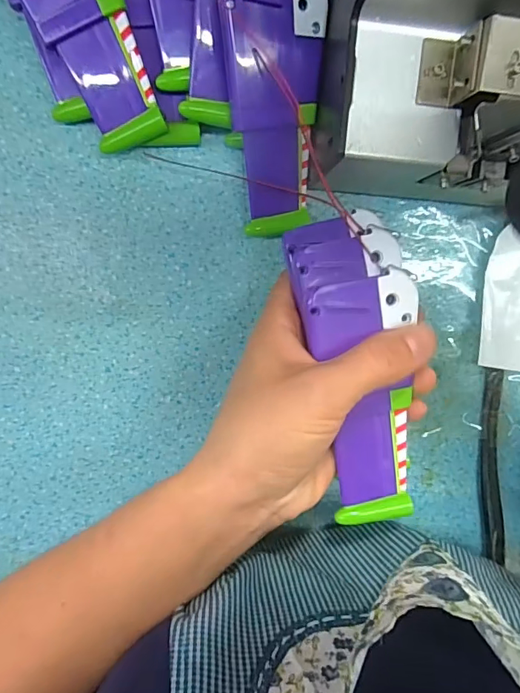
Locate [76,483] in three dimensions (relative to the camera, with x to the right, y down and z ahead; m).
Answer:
(-0.114, 0.085, 0.291)

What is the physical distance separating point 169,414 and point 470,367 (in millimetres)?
192

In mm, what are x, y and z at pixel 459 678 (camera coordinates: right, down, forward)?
(75, 125, 176)

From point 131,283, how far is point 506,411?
25.0 centimetres

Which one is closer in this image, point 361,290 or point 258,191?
point 361,290

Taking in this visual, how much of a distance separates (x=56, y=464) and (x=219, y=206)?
185mm

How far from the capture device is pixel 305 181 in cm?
25.9

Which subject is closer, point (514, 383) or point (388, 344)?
point (388, 344)

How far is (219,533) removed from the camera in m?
0.21

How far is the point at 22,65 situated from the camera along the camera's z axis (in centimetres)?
25.3

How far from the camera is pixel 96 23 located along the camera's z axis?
226mm

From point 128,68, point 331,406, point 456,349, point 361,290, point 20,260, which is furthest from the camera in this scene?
point 456,349

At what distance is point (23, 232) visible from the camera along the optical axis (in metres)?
0.27

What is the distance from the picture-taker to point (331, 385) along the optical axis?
185 mm

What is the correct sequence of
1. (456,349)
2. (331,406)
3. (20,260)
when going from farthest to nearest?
1. (456,349)
2. (20,260)
3. (331,406)

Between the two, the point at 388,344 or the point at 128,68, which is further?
the point at 128,68

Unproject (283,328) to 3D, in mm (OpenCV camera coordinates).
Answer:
(11, -8, 221)

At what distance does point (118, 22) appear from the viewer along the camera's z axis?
8.96 inches

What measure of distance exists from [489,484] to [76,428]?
0.877 feet

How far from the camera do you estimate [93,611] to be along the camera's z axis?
0.22 metres

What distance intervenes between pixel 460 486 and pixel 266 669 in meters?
0.18

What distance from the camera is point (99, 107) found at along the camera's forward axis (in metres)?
0.24

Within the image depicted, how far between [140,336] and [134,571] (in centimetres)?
12.8
